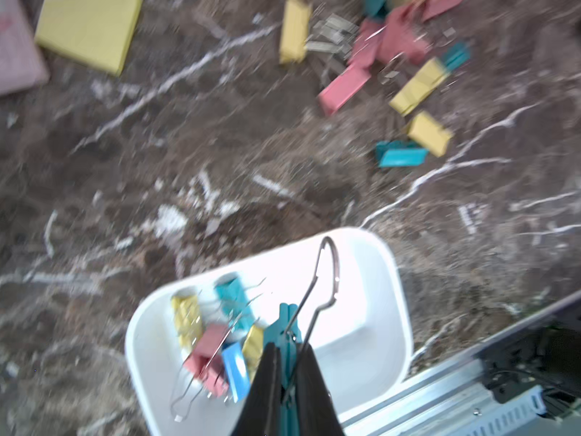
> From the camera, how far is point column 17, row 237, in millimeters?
Depth: 239 mm.
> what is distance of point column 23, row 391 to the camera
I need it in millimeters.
247 mm or so.
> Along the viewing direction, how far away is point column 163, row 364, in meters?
That's 0.234 m.
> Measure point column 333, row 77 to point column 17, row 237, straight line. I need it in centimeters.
approx 36.6 cm
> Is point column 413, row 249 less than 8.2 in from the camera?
no
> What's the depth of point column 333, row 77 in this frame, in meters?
The depth is 0.281 m.
